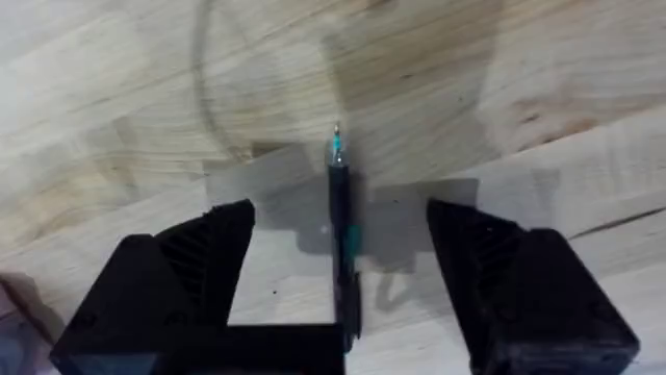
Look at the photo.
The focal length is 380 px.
- direct distance point column 585, row 195–the dark pen at column 340, row 250: 13.3 cm
- the dark pen at column 340, row 250 distance from viewpoint: 21.6 cm
- point column 322, row 222 range from camera: 21.7 cm
- point column 322, row 222 to point column 352, row 185 dist: 2.9 cm
- point column 352, row 185 observed depth: 20.7 cm
